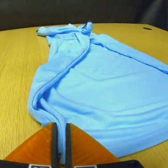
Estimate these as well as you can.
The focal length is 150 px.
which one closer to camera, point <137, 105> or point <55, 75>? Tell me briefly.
The closer one is point <137, 105>.
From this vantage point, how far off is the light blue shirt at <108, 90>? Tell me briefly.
Approximately 0.201 m.
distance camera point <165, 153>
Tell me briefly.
Somewhere near 0.116 m.
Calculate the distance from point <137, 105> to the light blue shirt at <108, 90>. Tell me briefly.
It comes to 0.048 m.
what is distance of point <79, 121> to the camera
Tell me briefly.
Looks like 0.152 m.
